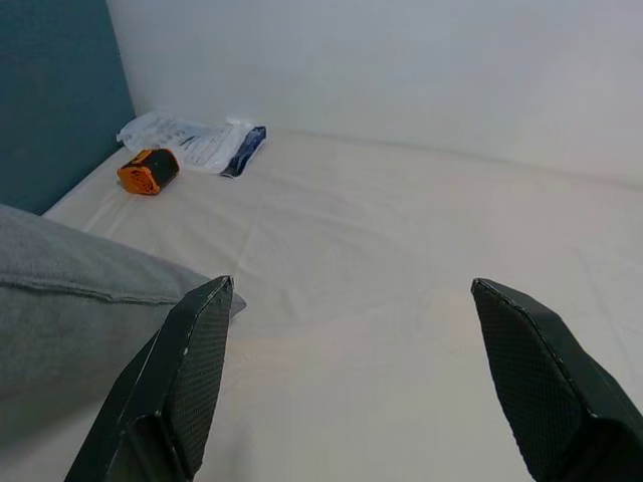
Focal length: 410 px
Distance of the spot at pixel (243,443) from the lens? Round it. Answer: 41 cm
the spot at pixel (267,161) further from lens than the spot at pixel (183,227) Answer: Yes
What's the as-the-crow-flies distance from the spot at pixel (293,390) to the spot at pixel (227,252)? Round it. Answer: 26 cm
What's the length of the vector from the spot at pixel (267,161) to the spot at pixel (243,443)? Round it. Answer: 56 cm
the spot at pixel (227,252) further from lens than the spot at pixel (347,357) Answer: Yes
